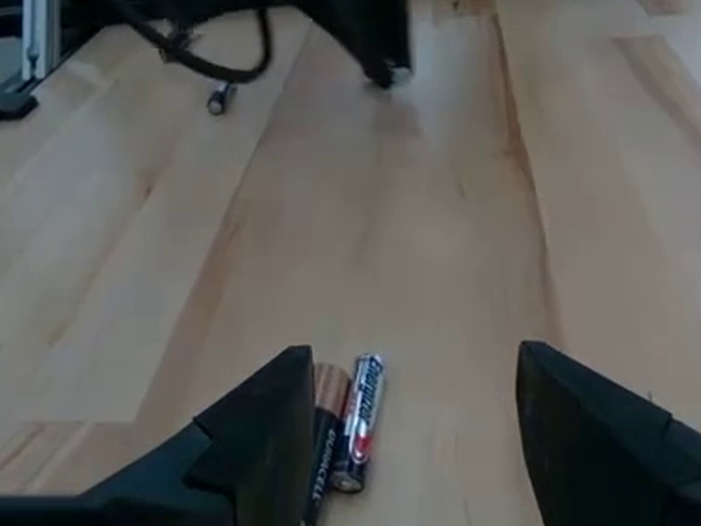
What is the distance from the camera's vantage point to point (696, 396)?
174 mm

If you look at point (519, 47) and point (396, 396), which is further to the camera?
point (519, 47)

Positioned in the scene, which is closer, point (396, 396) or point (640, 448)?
point (640, 448)

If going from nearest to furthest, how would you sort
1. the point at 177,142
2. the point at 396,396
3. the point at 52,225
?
the point at 396,396
the point at 52,225
the point at 177,142

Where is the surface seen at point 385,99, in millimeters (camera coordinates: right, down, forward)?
(20, -93, 345)

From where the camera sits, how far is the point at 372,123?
1.068 ft

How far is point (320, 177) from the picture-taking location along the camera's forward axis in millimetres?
291

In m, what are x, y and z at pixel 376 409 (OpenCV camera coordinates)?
(0.008, 0.045, 0.184)

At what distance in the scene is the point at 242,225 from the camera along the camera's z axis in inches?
10.58

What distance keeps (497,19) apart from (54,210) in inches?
11.99

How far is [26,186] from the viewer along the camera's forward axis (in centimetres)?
32.4

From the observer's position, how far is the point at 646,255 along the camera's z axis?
221 mm

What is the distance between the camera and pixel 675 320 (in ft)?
0.64

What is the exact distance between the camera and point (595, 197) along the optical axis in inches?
9.85

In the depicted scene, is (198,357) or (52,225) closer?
(198,357)

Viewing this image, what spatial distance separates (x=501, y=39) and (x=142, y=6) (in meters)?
0.30

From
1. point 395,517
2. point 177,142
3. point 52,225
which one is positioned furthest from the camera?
point 177,142

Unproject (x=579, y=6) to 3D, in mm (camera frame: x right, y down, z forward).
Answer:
(156, -175, 413)

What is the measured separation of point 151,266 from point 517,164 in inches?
6.61

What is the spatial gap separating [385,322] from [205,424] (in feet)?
0.47

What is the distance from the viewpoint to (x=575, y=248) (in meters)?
0.23

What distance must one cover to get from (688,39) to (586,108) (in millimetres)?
102
